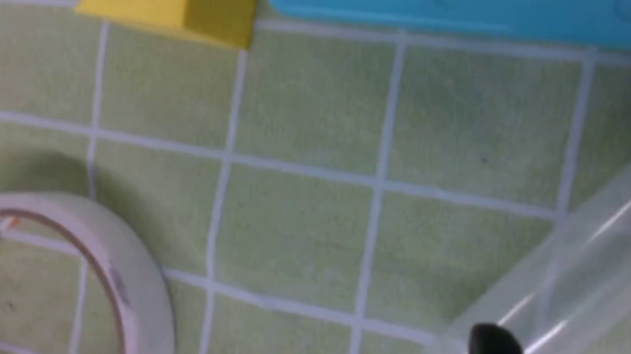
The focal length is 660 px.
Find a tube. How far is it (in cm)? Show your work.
Pixel: (591, 268)
Edge pixels: (553, 231), (627, 313)
Size in the image = √((627 - 553)² + (313 - 231)²) = 110 px
Physical size ≈ 2.6 cm
Depth = focal length · physical size / size in the image = 660 · 2.6 / 110 = 15.6 cm
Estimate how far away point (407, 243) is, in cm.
18.4
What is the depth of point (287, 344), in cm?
19.8
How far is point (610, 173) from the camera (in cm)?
16.5
